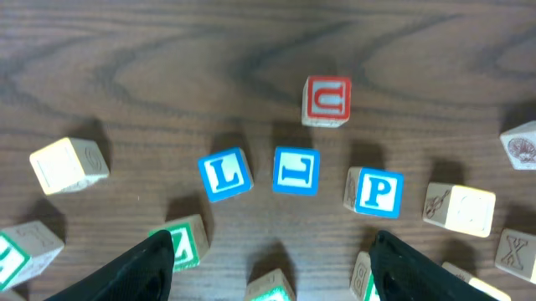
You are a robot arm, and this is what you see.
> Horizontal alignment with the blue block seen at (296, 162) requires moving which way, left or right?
right
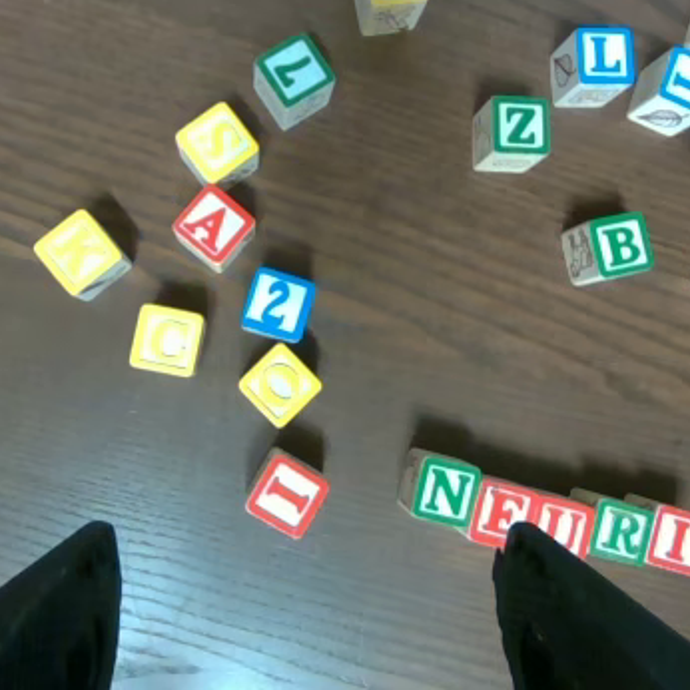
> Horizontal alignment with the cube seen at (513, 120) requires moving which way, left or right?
right
